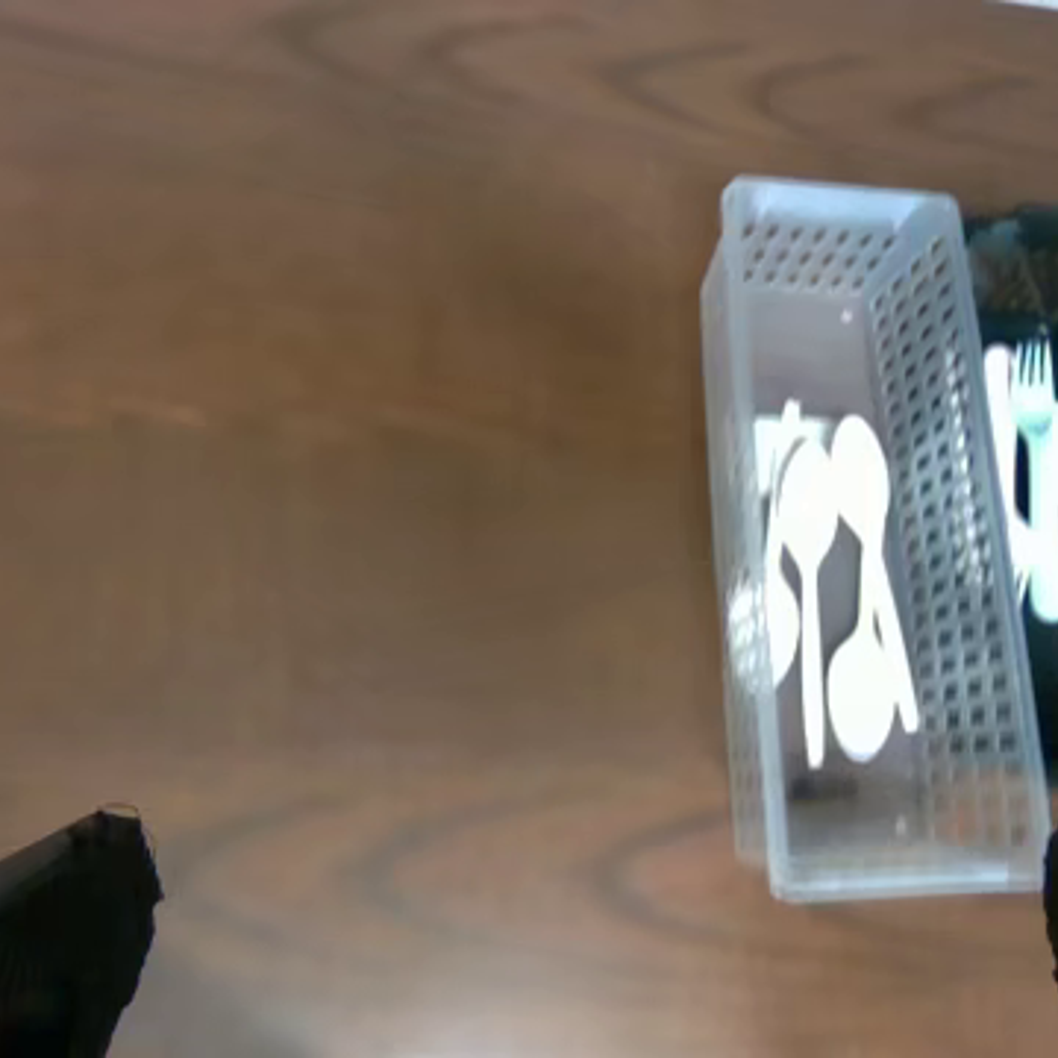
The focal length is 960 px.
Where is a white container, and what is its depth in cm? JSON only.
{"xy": [839, 324], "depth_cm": 57.2}
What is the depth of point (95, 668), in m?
0.450
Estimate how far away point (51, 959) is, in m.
0.080
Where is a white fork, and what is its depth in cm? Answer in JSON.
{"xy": [1035, 398], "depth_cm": 55.3}
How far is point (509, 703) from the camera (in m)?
0.478
